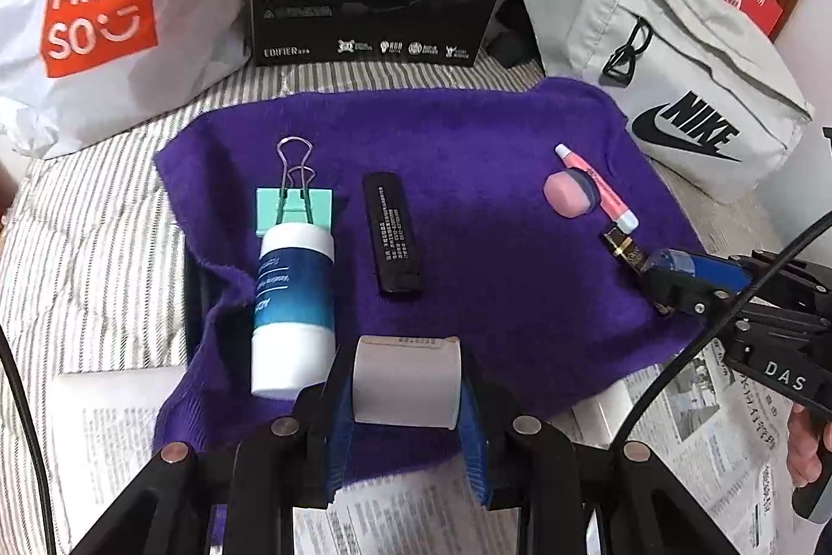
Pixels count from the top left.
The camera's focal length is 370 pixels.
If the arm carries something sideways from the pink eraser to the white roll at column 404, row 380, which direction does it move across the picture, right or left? left
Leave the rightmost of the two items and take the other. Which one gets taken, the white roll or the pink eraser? the white roll
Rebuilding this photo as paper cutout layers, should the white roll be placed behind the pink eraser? no
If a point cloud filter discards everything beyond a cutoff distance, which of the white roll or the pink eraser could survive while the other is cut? the white roll
